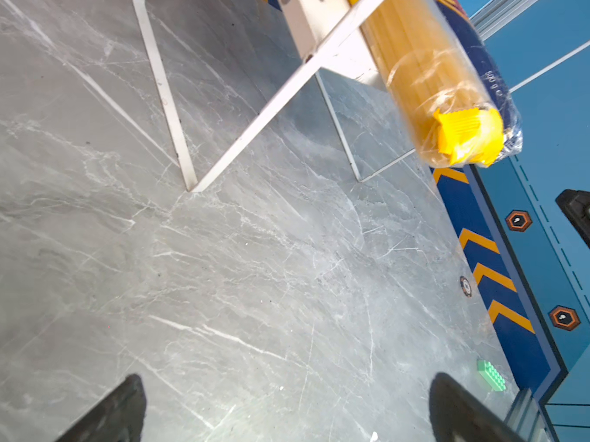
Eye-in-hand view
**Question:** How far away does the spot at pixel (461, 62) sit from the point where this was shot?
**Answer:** Around 18.6 centimetres.

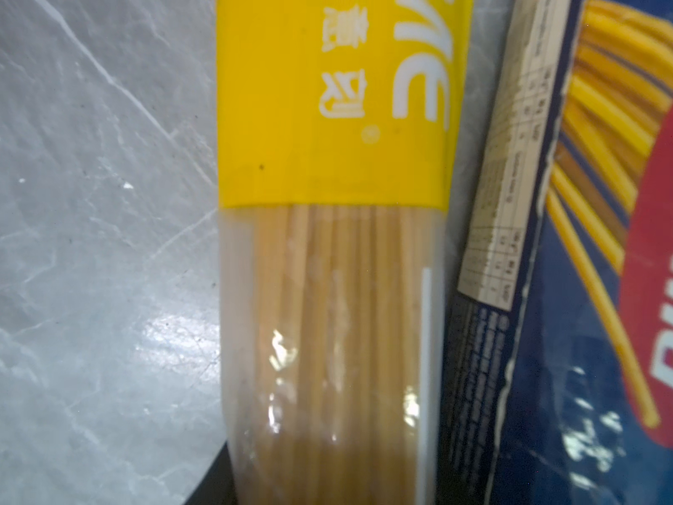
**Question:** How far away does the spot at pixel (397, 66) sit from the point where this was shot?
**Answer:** Around 6.2 centimetres.

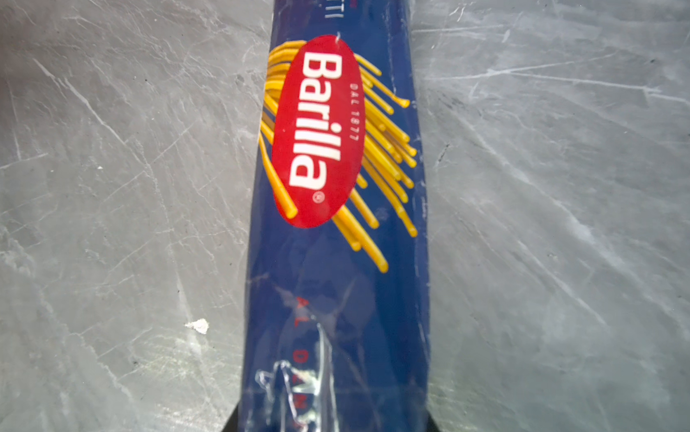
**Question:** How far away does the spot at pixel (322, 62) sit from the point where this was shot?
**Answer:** Around 10.6 centimetres.

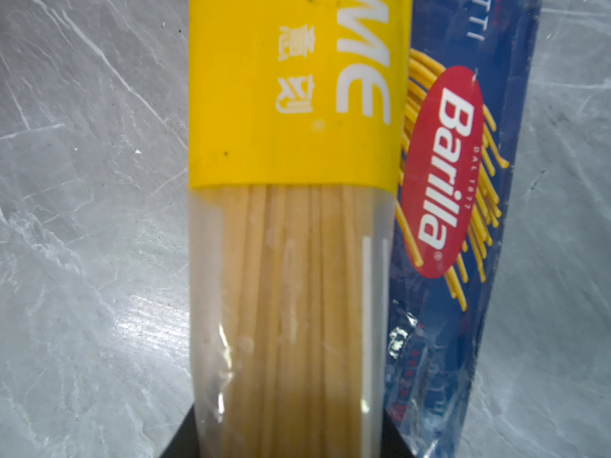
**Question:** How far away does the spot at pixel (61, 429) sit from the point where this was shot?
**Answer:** Around 15.3 centimetres.

